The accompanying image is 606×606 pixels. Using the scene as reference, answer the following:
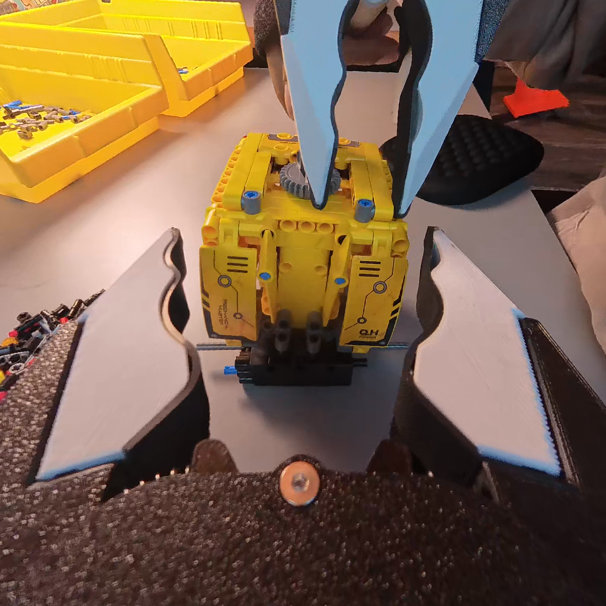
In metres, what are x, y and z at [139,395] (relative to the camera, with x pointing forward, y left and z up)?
(0.072, 0.032, -0.018)

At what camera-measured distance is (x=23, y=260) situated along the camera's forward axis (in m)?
0.29

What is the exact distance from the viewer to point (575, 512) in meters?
0.06

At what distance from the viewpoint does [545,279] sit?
0.851 feet

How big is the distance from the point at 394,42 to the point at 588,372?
8.83 inches

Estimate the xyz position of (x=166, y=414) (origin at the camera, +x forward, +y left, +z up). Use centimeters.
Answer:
(6.9, 2.5, -2.0)

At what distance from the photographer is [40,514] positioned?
0.06m

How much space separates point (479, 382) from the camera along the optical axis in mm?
74

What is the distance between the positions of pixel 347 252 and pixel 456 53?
0.283 feet

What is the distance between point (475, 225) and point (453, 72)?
20.3cm

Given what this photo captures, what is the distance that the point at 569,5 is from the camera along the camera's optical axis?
240 mm

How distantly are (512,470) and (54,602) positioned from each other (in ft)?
0.22

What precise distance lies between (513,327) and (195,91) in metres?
0.50

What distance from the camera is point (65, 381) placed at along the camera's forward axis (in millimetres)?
75

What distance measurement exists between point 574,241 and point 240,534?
32.4cm

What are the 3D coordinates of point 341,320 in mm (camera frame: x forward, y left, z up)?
(171, -19, -7)

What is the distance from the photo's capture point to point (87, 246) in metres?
0.29

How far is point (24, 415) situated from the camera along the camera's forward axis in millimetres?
69
